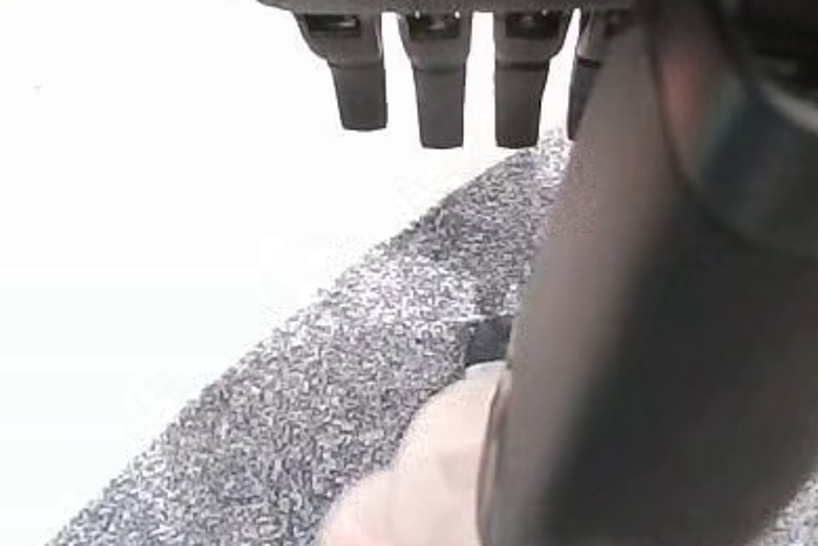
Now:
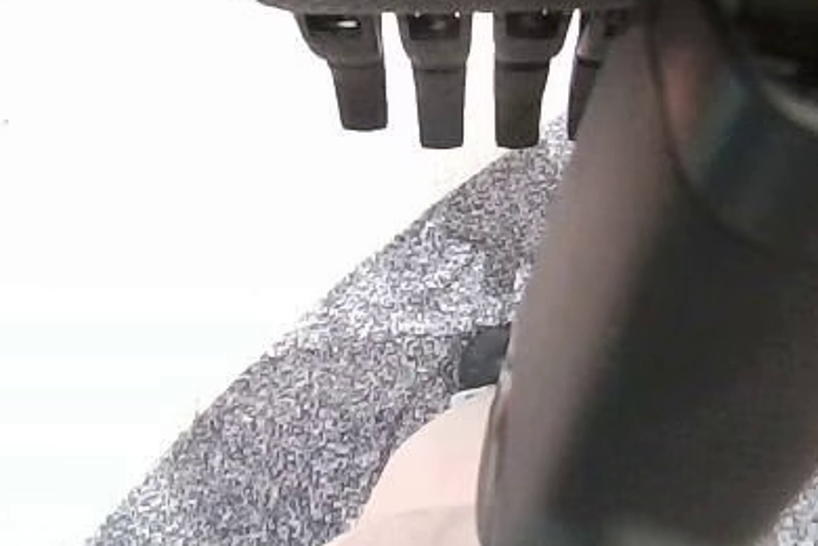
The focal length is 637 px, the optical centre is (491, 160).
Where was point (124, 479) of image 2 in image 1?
[132, 445]
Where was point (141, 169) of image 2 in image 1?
[168, 143]
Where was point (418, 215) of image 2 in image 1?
[434, 202]
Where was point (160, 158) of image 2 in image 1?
[187, 134]
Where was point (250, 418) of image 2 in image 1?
[259, 390]
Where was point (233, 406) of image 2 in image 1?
[243, 377]
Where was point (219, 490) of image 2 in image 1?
[223, 459]
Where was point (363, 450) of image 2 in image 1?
[368, 428]
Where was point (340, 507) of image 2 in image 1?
[342, 482]
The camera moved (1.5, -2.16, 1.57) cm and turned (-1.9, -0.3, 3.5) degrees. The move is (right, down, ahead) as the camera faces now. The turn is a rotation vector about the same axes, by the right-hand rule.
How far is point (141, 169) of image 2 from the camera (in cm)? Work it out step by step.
Same point in image 1: (168, 143)
Lens distortion: small
With the camera's turn undone = (168, 143) rotated by (1.9, 0.3, -3.5) degrees = (171, 142)
Disparity in x = 171 - 141 = 30 px
Pixels from centre = 171 - 491 = -320 px
Depth = (focal length * move right - pixels from centre * move ahead) / disparity = (637 * 1.5 - (-320) * 1.57) / 30 = (955.5 - (-502.4)) / 30 = 1457.9 / 30 = 48.6 cm
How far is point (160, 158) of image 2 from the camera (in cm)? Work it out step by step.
Same point in image 1: (187, 134)
Lens distortion: small
With the camera's turn undone = (187, 134) rotated by (1.9, 0.3, -3.5) degrees = (189, 131)
Disparity in x = 189 - 160 = 29 px
Pixels from centre = 189 - 491 = -302 px
Depth = (focal length * move right - pixels from centre * move ahead) / disparity = (637 * 1.5 - (-302) * 1.57) / 29 = (955.5 - (-474.14)) / 29 = 1429.64 / 29 = 49.3 cm
